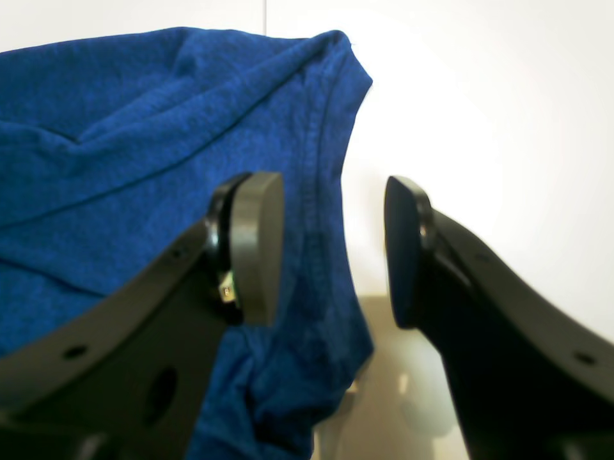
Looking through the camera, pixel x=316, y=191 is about 0.154 m away.
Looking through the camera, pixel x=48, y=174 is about 0.170 m away.
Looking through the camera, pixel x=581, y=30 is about 0.165 m away.
